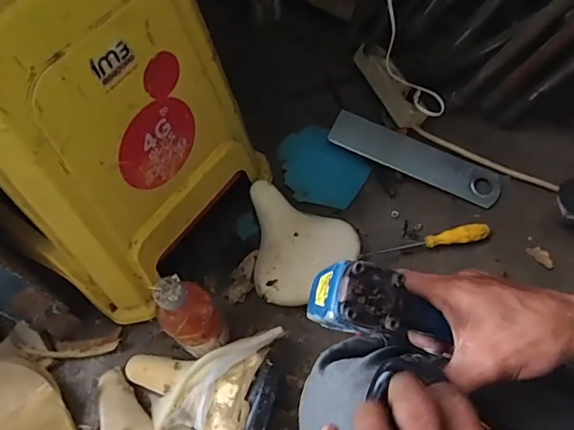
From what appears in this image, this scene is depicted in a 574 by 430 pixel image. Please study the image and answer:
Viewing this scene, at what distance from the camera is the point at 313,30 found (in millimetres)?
1028

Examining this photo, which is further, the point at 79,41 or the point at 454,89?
the point at 454,89

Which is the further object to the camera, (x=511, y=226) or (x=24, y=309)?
(x=511, y=226)

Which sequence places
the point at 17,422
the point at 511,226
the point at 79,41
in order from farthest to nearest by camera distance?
the point at 511,226 > the point at 17,422 > the point at 79,41

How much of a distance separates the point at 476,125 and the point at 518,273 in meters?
0.296

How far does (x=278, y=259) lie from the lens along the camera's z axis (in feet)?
2.375

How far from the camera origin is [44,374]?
26.56 inches

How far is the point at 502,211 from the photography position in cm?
80.1

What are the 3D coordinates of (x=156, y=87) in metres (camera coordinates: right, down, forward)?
(-0.147, -0.143, 0.530)

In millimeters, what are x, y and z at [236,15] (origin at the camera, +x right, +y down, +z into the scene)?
(-110, -433, 1023)

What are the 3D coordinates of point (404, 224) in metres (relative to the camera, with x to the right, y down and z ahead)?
(0.199, 0.017, 0.801)

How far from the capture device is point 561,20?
70.3 centimetres

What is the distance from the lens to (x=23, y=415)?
2.028 ft

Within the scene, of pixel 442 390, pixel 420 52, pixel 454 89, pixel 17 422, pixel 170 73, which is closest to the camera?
pixel 442 390

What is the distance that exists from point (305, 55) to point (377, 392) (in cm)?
81.1

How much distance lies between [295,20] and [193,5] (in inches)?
21.08

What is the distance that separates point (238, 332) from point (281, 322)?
0.226 feet

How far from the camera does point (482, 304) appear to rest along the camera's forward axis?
1.067 ft

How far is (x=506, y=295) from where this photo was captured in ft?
1.066

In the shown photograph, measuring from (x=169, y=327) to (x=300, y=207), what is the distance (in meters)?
0.324

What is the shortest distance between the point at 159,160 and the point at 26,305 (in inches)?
10.34

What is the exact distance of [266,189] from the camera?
2.466 feet

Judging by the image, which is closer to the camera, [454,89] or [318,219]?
[318,219]
